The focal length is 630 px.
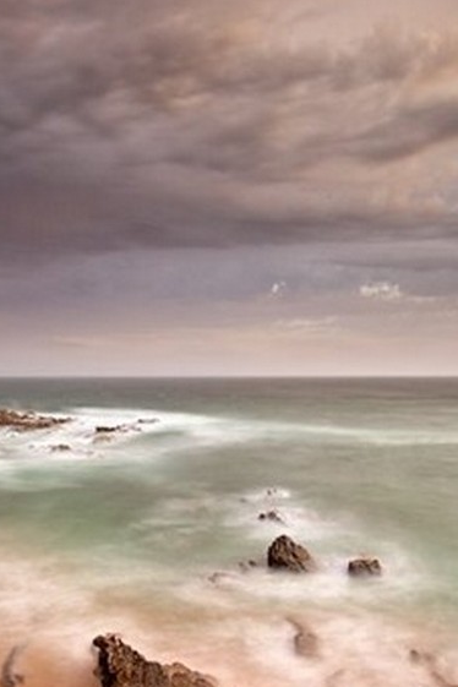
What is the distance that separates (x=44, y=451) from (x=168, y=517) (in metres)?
14.9

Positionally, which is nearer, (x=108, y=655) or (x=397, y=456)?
(x=108, y=655)

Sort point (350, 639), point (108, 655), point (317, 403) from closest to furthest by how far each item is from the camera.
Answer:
point (108, 655) < point (350, 639) < point (317, 403)

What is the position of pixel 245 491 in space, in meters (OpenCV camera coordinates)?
(0.50, 5.71, 23.57)

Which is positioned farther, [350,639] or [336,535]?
[336,535]

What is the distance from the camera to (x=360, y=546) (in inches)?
634

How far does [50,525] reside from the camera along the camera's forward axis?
17227 mm

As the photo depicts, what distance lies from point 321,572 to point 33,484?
13.0 meters

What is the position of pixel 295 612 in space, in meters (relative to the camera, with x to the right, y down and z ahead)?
(1.15, 5.00, 11.64)

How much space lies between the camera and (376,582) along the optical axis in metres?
13.5

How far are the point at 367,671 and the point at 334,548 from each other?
6482 millimetres

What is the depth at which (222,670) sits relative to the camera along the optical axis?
9.23 m

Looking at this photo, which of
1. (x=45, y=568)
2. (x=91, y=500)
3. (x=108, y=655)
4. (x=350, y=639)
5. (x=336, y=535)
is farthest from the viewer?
(x=91, y=500)

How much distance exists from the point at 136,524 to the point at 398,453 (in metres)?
20.9

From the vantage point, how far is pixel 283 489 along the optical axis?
78.8 ft

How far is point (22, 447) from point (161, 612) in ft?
77.3

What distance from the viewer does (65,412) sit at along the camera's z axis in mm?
65108

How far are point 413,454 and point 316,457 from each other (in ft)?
18.1

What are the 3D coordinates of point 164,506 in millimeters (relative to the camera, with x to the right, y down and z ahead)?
(-2154, 5443, 20220)

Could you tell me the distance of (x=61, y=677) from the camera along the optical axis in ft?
28.9

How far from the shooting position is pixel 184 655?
382 inches

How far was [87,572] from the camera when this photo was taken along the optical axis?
13510 millimetres

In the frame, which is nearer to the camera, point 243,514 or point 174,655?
point 174,655
